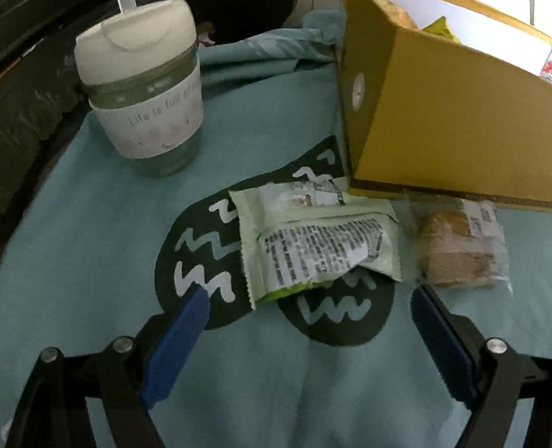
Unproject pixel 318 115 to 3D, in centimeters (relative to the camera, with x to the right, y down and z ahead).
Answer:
(3.6, -9.4, 23.6)

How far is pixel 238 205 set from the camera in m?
0.18

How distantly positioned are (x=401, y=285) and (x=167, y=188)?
17.3cm

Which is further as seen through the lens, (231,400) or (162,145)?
(162,145)

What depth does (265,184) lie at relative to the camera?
20.3 centimetres

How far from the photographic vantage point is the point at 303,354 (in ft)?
0.47

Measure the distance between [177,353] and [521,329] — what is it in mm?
208

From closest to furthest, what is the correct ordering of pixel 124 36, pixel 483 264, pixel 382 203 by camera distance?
pixel 124 36, pixel 483 264, pixel 382 203

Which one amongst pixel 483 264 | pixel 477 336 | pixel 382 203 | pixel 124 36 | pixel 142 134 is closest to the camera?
pixel 477 336

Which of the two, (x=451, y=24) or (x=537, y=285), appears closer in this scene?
(x=537, y=285)

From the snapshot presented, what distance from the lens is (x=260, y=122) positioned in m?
0.23

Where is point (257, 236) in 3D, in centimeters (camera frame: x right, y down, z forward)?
(-1.0, 0.7, 16.1)

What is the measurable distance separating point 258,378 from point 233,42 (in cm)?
33.0

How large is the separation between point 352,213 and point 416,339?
0.09 metres

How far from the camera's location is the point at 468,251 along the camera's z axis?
0.14 meters

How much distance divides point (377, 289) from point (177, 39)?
186mm

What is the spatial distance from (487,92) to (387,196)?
0.10 m

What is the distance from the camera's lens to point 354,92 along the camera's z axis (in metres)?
0.17

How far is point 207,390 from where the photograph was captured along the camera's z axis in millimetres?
133

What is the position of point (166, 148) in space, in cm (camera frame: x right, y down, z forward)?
(-7.6, -5.0, 18.3)

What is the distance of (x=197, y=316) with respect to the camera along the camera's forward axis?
0.338 feet

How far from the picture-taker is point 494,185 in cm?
16.5
